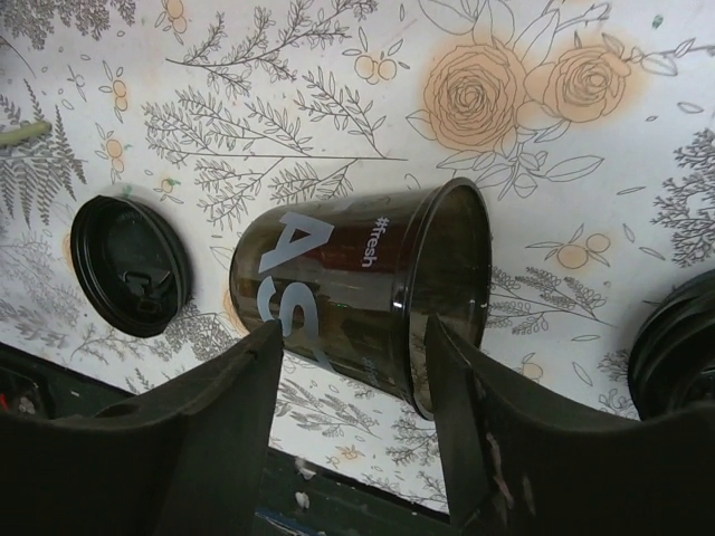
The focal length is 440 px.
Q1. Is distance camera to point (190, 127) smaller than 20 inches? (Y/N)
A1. Y.

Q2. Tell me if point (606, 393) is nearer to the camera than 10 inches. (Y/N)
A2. Y.

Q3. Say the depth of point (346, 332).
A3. 5.5 inches, roughly.

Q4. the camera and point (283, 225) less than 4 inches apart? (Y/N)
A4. N.

